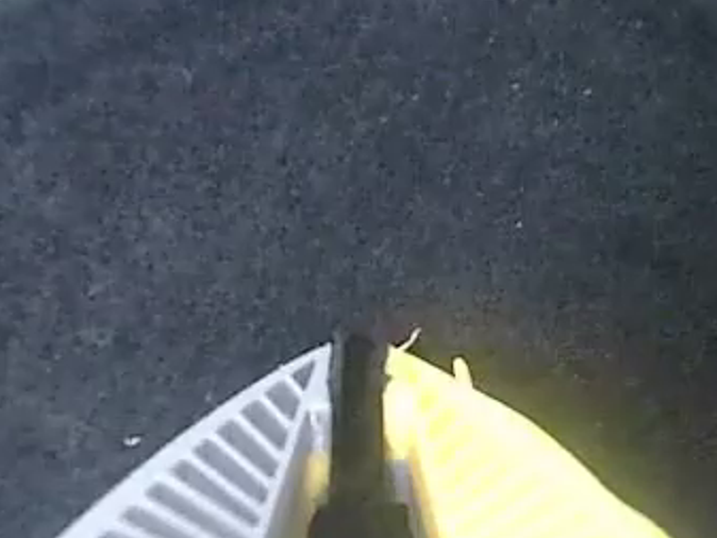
From the camera, how far is pixel <45, 249>?
a: 30.2 centimeters b: 19.1 centimeters c: 12.1 centimeters d: 47.6 centimeters
c

Depth reading at pixel <464, 194>?
a: 27.3 centimeters b: 5.7 centimeters c: 12.5 centimeters
c

How far back from the lens is pixel <118, 381>?
a: 8.5 centimeters b: 12.3 centimeters
b

Pixel <556, 226> — depth?
a: 7.7 centimeters b: 12.6 centimeters
b

Can you tell how far pixel <41, 205> is from the camera?
a: 6.1 centimeters b: 12.1 centimeters c: 3.0 centimeters
b

